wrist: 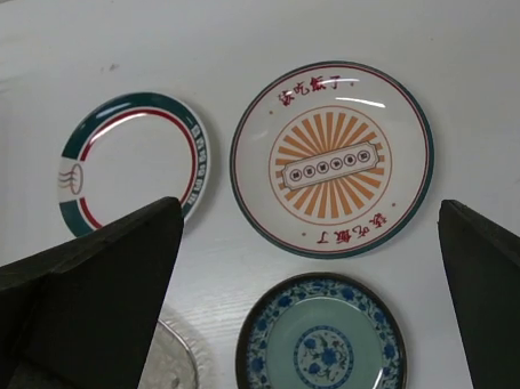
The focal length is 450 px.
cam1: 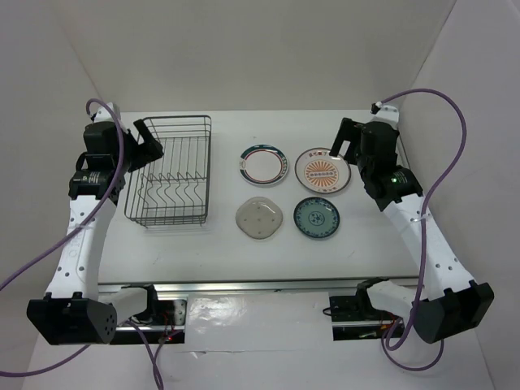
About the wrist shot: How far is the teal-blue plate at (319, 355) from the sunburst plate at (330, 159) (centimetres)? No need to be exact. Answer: 18
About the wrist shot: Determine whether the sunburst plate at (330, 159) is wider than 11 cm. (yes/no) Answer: Yes
